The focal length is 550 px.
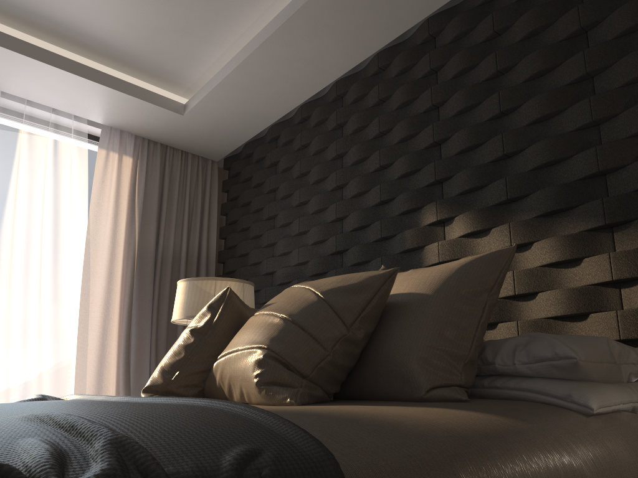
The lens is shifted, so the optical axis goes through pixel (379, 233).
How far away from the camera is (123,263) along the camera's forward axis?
395 centimetres

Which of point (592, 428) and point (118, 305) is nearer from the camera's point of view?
point (592, 428)

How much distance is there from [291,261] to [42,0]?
1993 mm

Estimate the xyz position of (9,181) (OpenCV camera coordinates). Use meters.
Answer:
(-2.33, -0.33, 3.45)

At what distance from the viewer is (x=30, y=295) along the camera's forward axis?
3.43 metres

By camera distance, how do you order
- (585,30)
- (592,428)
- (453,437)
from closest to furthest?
(453,437), (592,428), (585,30)

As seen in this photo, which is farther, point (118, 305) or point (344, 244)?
point (118, 305)

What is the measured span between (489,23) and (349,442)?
212cm

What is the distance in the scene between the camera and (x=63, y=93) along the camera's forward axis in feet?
11.6

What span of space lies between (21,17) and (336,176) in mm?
1966

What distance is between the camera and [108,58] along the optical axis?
3477 millimetres

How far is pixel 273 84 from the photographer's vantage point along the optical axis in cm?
347

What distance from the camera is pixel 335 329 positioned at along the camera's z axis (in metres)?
1.58

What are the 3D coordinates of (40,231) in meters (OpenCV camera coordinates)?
(-2.19, -0.01, 3.55)

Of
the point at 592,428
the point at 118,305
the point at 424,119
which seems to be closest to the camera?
the point at 592,428

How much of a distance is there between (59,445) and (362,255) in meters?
2.28

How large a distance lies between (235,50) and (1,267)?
195cm

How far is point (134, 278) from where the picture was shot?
3871mm

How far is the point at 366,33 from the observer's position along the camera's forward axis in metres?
2.98

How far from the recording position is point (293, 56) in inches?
125

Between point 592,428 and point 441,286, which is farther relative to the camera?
point 441,286

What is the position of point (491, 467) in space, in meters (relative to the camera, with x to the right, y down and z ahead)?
(0.20, 0.42, 1.00)

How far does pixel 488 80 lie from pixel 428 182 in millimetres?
539
